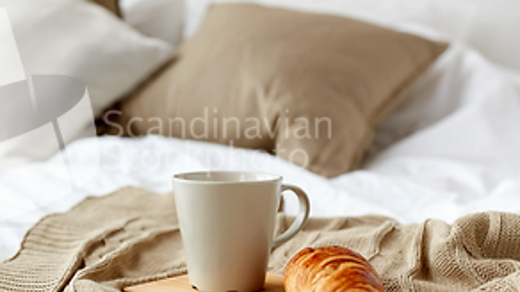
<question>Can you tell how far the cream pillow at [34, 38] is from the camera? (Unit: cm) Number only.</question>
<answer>190</answer>
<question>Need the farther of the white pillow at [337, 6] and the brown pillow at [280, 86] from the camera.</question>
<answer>white pillow</answer>
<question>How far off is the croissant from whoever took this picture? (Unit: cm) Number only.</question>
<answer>108</answer>
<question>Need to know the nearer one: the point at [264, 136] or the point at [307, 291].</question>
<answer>point at [307, 291]</answer>
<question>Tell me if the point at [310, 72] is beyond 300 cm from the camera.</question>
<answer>nope</answer>
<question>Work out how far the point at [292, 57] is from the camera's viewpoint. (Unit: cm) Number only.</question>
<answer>175</answer>
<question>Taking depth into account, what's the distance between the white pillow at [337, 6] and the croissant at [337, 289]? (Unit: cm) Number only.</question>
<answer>104</answer>
